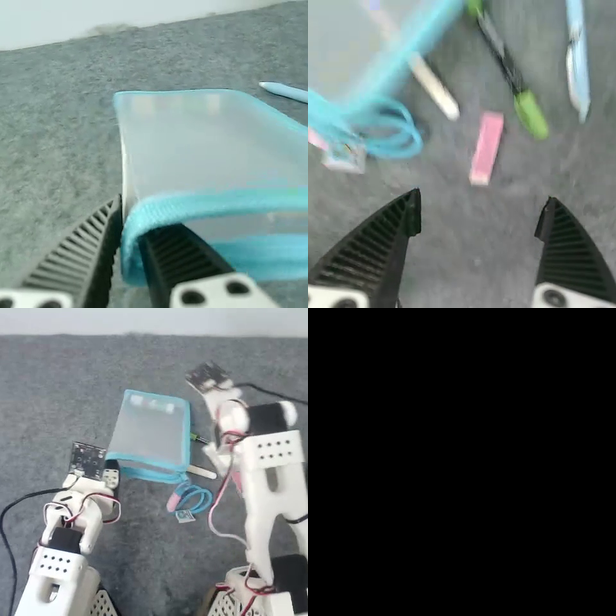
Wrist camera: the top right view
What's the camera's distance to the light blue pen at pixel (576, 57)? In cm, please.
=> 24 cm.
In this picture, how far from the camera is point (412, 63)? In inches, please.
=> 9 in.
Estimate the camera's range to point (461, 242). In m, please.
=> 0.27 m.
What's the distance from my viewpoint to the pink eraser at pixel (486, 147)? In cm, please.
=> 24 cm.
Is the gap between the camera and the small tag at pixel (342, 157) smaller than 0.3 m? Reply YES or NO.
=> YES.
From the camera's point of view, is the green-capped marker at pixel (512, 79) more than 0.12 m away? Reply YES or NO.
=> YES.
